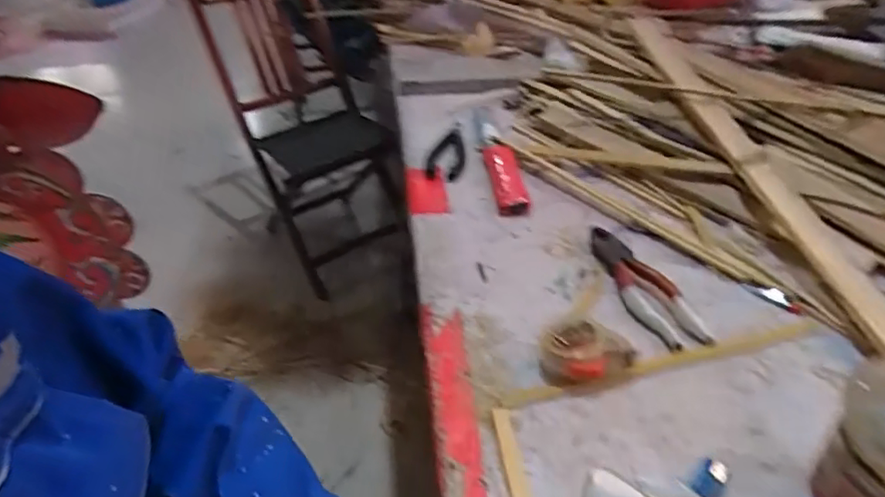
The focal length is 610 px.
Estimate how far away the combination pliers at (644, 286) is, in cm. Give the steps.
Opposite edges: (590, 235), (714, 343)
Actual size across the line of sight: about 15.9 cm
Apparent size = sqrt((714 - 590)^2 + (343 - 235)^2) = 164 px
Depth = focal length * actual size / apparent size = 610 * 15.9 / 164 = 59.1 cm
